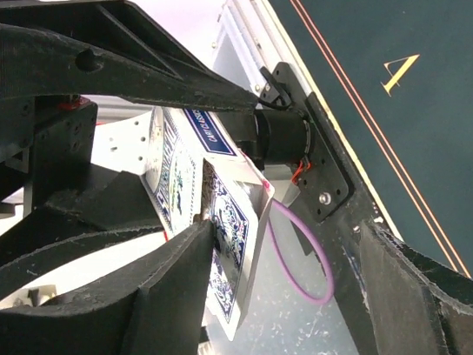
**Question:** How far is the blue-and-white playing card box at (205, 182) beyond where the jaws currently end, along the gripper axis?
**Answer:** around 14mm

**Question:** Lateral shift needed to align the end effector with the blue-and-white playing card box at (205, 182)?
**Answer:** left: 30mm

